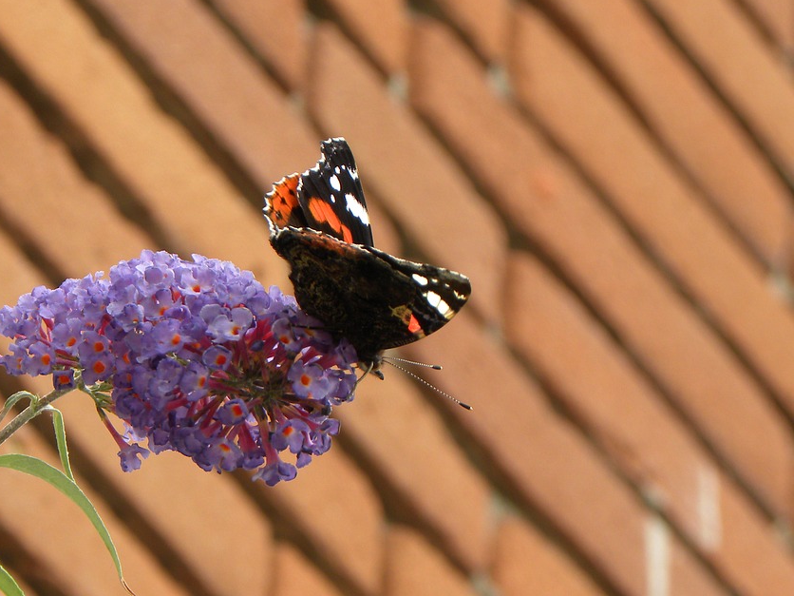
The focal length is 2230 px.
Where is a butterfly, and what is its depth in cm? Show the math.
Location: (353, 262)
Edge pixels: (285, 179), (416, 339)
Size in pixels = √((416 − 285)² + (339 − 179)²) = 207 px
Real size ≈ 4.5 cm
Depth = focal length × real size / size in pixels = 2230 × 4.5 / 207 = 48.5 cm
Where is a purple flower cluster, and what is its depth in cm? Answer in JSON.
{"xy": [187, 360], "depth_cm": 45.4}
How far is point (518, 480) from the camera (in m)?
0.926
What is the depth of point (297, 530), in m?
0.840
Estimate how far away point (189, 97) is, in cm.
86.3
